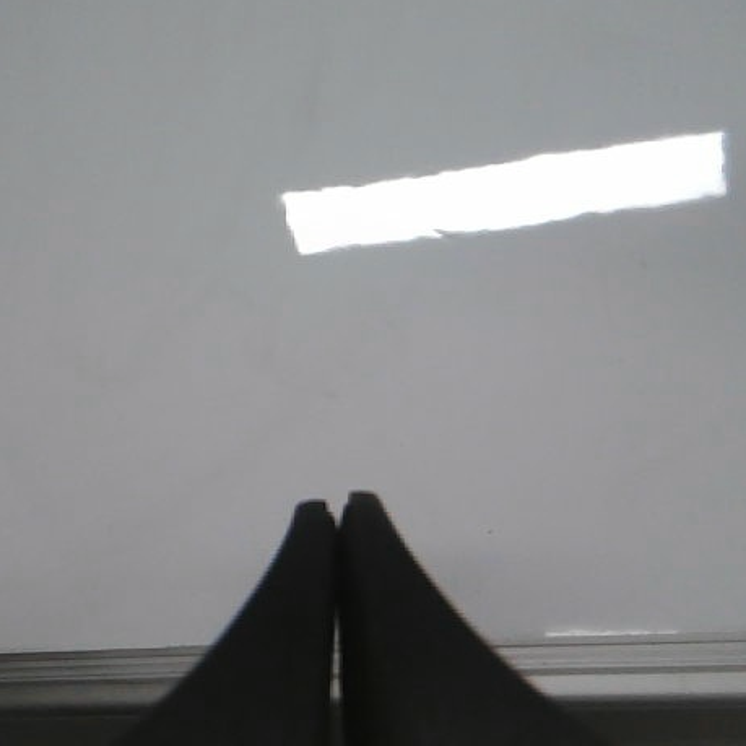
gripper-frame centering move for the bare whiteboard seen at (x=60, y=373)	Left: 10.9 centimetres / down: 5.3 centimetres.
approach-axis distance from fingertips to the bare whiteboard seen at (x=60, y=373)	19.6 centimetres.
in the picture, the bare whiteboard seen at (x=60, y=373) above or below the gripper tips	Above.
